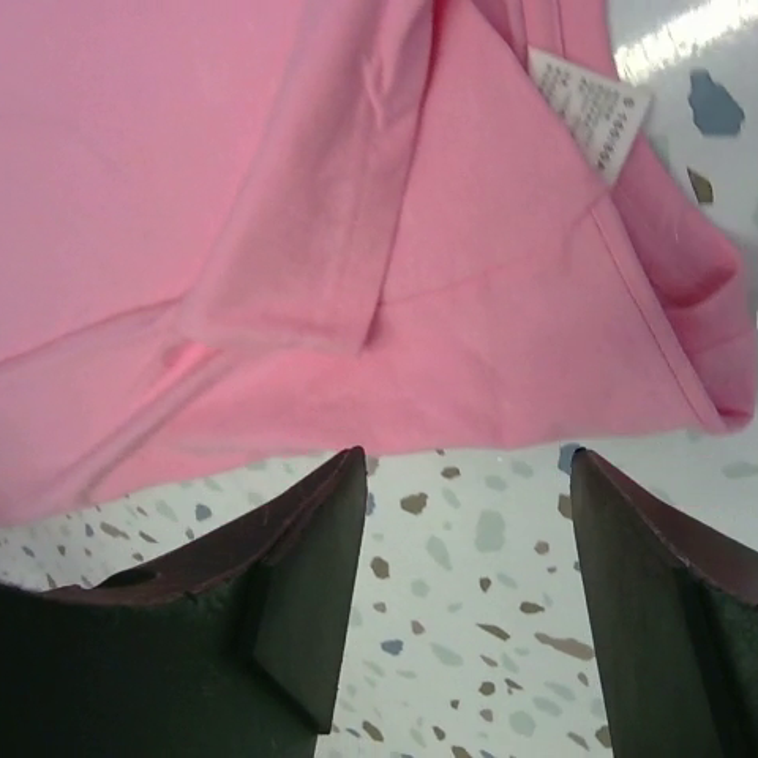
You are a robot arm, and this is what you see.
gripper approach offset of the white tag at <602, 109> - 11.1cm
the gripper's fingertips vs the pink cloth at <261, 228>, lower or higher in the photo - lower
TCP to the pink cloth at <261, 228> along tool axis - 11.3cm
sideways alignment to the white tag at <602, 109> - right 4.2cm
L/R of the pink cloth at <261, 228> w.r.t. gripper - left
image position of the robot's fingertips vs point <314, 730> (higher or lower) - higher
